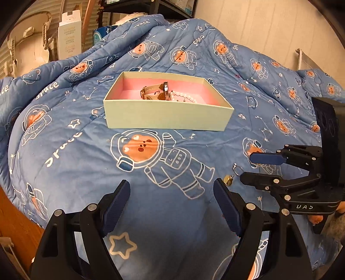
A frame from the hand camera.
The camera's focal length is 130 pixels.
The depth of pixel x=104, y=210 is 6.7cm.
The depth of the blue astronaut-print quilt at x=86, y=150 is 14.6cm.
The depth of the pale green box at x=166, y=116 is 19.0cm.
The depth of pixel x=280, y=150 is 15.2cm.
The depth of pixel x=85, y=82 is 28.3cm.
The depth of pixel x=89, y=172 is 12.7cm.
